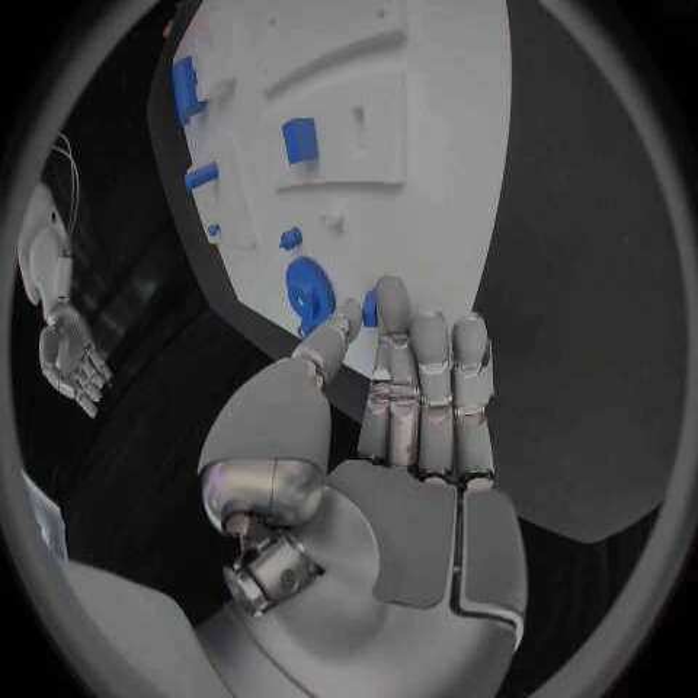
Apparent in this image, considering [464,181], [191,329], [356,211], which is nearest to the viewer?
[464,181]

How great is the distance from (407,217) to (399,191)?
0.046 ft

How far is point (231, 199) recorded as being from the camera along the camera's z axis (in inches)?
6.75

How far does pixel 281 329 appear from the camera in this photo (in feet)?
1.012

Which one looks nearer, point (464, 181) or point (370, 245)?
point (464, 181)

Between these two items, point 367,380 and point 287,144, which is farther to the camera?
point 367,380

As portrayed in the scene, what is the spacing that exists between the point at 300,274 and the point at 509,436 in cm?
24.8

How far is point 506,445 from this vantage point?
16.3 cm

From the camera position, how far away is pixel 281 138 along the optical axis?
110 mm

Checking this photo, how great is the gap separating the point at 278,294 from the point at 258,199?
0.102 meters

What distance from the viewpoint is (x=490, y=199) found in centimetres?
7.5

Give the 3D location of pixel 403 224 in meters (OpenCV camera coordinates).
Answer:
(0.032, -0.063, 0.111)

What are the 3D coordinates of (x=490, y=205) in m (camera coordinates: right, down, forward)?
(0.072, -0.060, 0.076)

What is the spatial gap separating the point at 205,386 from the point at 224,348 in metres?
0.185

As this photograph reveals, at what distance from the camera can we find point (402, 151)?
0.082 meters

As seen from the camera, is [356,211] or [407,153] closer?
[407,153]

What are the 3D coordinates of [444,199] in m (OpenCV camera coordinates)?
(0.051, -0.066, 0.089)

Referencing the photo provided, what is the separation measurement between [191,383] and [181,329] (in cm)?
46.0

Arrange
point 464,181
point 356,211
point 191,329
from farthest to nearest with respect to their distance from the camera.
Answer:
point 191,329 → point 356,211 → point 464,181

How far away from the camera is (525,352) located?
10.9 centimetres

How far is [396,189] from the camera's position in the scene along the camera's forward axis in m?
0.101

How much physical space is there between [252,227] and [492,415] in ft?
1.001

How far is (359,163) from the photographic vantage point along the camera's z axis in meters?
0.096
